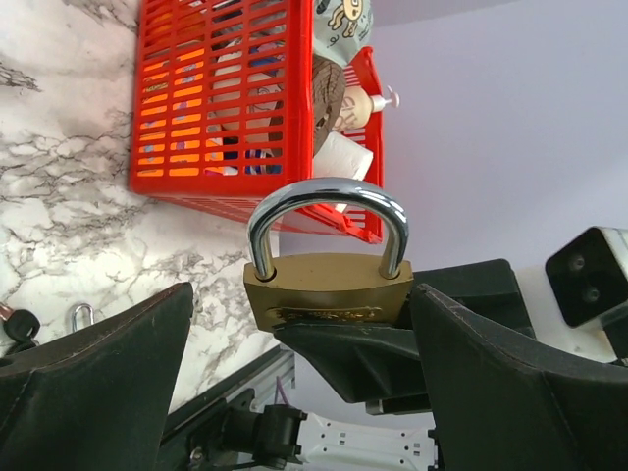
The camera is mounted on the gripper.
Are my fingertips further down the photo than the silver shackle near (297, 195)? yes
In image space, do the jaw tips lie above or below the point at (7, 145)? below
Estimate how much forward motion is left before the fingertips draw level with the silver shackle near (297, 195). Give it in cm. roughly 0.5 cm
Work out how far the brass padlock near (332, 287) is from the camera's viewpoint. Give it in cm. roughly 15.2 cm
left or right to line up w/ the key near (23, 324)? left
